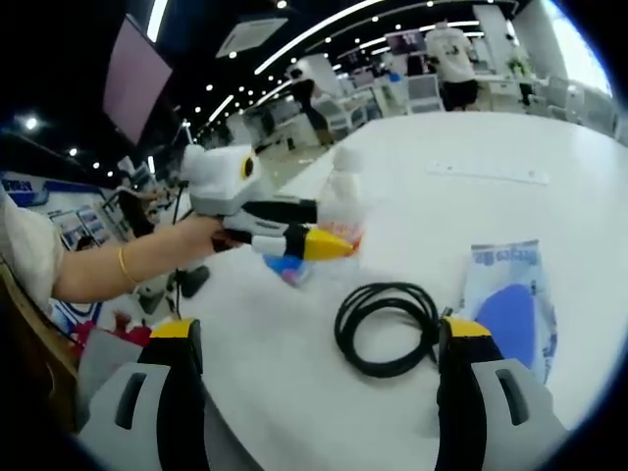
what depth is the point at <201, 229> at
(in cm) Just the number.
20

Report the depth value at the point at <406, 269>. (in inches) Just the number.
10

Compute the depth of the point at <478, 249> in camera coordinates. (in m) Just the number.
0.20

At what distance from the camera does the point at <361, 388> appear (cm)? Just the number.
16

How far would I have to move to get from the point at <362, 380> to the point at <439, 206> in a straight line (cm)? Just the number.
29

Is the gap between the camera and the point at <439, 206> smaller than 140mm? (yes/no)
no

